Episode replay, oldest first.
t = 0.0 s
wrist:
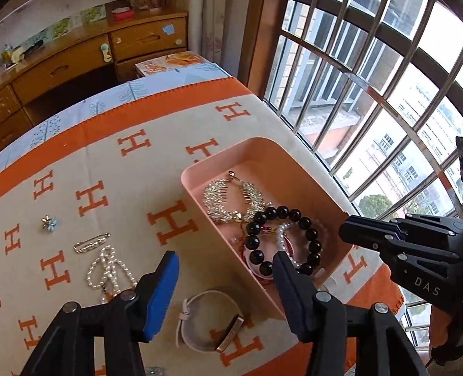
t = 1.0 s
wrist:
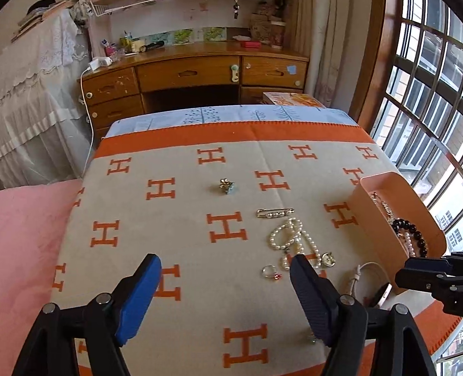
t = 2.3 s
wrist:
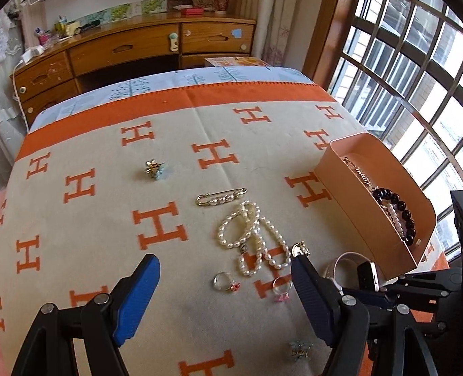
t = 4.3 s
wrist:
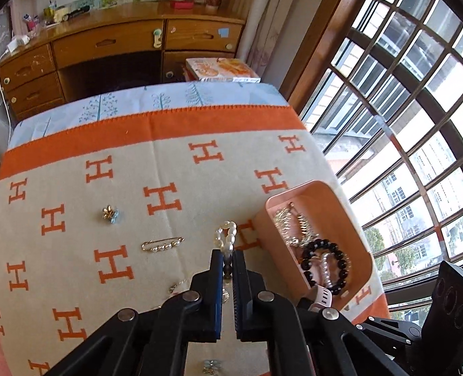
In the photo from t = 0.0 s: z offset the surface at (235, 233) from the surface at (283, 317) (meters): 0.082
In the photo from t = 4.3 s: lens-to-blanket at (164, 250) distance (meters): 0.238
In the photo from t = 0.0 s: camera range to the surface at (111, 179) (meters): 0.250
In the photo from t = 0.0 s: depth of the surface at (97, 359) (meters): 0.130
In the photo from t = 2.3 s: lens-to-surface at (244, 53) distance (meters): 0.851
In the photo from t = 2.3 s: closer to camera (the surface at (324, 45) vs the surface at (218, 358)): surface at (218, 358)
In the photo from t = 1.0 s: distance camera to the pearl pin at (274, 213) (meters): 0.276
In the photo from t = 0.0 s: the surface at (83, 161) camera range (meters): 0.260
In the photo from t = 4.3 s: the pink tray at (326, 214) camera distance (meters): 0.311
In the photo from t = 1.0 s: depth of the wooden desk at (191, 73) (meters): 0.867
